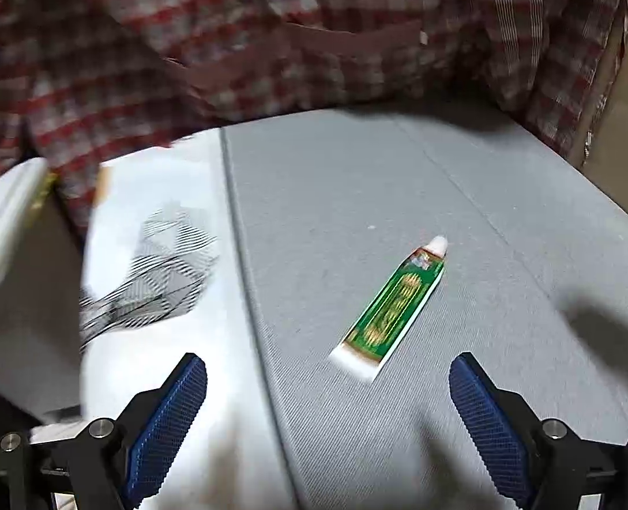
What's the camera depth reading for pixel (x=284, y=149)? Report lengths in centimeters. Just the number.

35.2

what is distance of pixel (x=93, y=45) to the camera
Report lengths in centimeters. Just the number.

32.3

Pixel (x=147, y=375) is how far from the camera? Report lengths in centimeters. Just the number.

18.4

Tell me the distance between the camera and pixel (x=185, y=276). Report lengths in centimeters. Just the number.

23.3

please estimate depth for pixel (x=453, y=264)
Report lengths in centimeters. Just the number.

23.6

Measure the straight-line distance from pixel (x=93, y=45) to pixel (x=453, y=264). Report lengths in centimeters. Just the number.

47.0

